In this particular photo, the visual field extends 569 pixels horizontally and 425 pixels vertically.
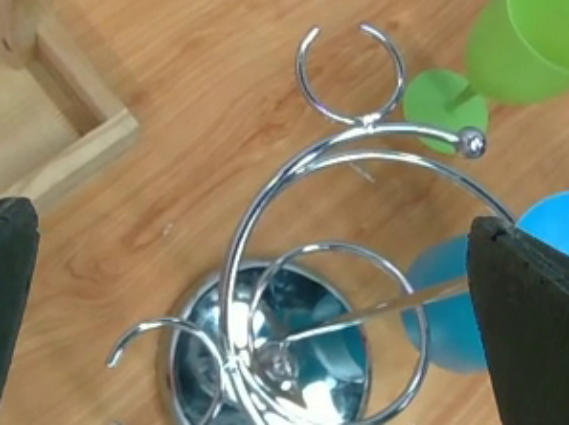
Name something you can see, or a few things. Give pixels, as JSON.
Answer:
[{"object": "green glass", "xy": [545, 31]}]

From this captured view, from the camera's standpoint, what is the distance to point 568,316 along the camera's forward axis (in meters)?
0.105

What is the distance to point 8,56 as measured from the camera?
0.509 metres

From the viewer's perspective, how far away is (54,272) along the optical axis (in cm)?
50.1

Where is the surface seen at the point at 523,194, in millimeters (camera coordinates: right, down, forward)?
(193, -16, 618)

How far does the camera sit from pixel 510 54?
46.5 cm

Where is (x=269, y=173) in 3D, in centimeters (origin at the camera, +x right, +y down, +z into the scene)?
(-1.2, -3.0, 56.0)

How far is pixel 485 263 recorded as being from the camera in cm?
14.1

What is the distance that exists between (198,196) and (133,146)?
0.059 m

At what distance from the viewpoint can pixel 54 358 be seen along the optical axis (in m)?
0.489

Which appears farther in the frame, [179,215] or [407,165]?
[407,165]

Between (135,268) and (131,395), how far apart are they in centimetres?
8.2

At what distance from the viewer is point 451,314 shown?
40.3 cm

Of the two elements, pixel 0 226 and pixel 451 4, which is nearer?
pixel 0 226

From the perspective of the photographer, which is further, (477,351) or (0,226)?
(477,351)

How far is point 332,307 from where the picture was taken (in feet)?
1.746

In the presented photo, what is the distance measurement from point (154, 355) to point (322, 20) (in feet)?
0.970

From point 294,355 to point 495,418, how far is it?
0.538 ft
